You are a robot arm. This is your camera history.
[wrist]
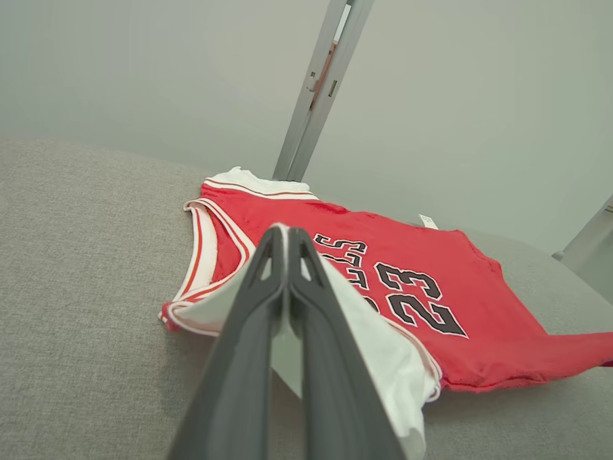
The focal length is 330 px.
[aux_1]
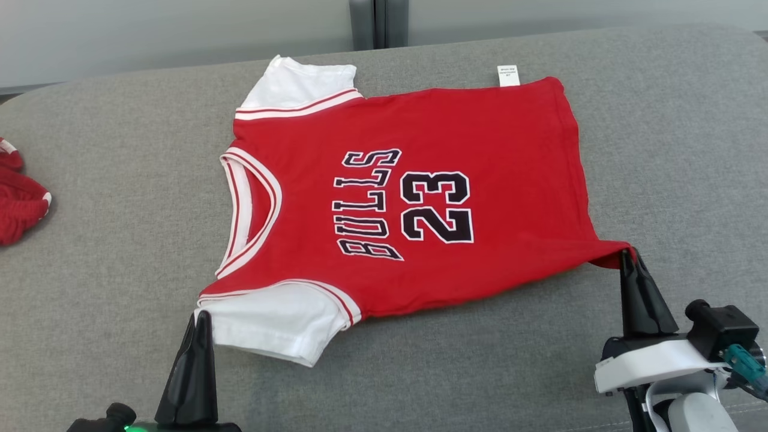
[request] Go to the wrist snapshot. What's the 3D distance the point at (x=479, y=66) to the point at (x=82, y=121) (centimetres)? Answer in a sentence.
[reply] The Euclidean distance from the point at (x=479, y=66) to the point at (x=82, y=121) measures 88.6 centimeters.
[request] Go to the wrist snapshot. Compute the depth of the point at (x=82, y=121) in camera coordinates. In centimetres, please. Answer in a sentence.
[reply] The range from the camera to the point at (x=82, y=121) is 65.0 centimeters.
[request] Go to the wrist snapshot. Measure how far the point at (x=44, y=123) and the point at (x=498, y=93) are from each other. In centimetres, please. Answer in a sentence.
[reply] Going straight from the point at (x=44, y=123) to the point at (x=498, y=93) covers 103.1 centimeters.
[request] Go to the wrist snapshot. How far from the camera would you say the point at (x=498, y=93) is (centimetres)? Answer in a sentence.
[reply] The z-distance from the camera to the point at (x=498, y=93) is 81.0 centimeters.
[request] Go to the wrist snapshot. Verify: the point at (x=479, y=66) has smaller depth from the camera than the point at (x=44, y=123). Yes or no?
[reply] No
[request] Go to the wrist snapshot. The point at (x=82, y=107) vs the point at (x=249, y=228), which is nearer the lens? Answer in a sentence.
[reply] From the camera's viewpoint, the closer of the point at (x=82, y=107) and the point at (x=249, y=228) is the point at (x=249, y=228).
